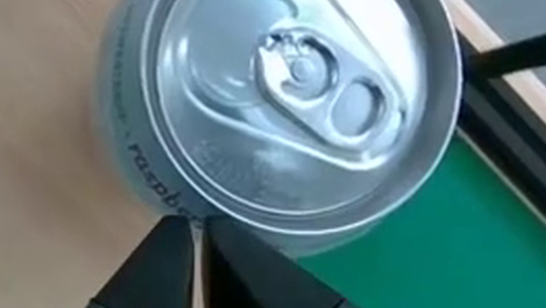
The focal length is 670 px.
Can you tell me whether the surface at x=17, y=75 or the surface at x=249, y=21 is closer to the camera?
surface at x=249, y=21
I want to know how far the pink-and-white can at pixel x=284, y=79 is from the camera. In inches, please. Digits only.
5.2
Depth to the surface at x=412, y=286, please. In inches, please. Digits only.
11.7
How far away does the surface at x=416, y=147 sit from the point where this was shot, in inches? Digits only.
5.6
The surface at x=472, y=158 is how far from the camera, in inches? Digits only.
12.2
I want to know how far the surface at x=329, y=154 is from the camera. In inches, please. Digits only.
5.3
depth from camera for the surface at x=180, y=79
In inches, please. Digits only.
5.0
